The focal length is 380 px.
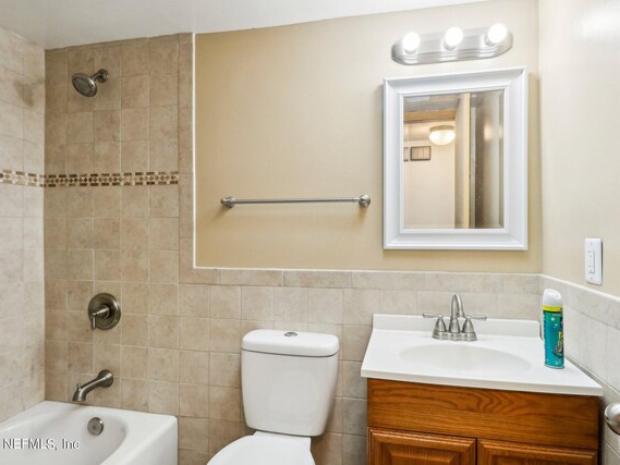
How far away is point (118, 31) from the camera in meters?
1.80

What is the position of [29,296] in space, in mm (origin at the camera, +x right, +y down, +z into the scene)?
(-1404, 323, 1888)

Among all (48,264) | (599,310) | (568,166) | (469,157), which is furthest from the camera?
(48,264)

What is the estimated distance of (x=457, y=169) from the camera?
1551 millimetres

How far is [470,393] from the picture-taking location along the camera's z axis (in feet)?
3.71

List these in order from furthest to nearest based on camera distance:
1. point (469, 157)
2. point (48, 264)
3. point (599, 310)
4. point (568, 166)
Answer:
point (48, 264)
point (469, 157)
point (568, 166)
point (599, 310)

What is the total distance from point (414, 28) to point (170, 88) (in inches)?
45.3

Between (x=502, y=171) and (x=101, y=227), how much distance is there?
1872mm

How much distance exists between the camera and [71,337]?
194 centimetres

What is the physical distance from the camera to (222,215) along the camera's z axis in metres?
1.78

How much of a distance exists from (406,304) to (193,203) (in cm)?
108

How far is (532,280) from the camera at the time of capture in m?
1.51

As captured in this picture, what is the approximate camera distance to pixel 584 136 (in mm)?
1165

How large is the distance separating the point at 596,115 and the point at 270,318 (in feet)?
4.56

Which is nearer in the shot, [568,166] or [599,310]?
[599,310]

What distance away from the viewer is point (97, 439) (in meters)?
1.78

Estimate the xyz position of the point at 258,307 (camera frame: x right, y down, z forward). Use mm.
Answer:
(-235, 345, 1731)

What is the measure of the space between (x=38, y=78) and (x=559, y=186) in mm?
2436

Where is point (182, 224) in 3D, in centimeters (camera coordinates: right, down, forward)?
(-61, -4, 181)

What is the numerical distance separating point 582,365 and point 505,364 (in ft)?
0.79

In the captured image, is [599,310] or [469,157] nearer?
[599,310]

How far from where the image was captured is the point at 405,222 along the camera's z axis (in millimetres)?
1598

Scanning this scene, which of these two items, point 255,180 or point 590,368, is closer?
point 590,368
